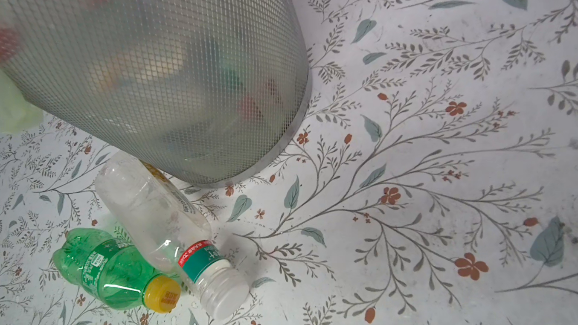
Scanning the photo from its right edge to its left, does the centre come before or after the green plastic bottle near [102, 264]?
Answer: before
If the camera panned right, would the green plastic bottle near [102, 264]'s distance from the centre of the view grow?
Answer: yes
Scanning the photo from its left edge to its right, does the centre come after or before the yellow cap near [162, 294]?
Answer: after
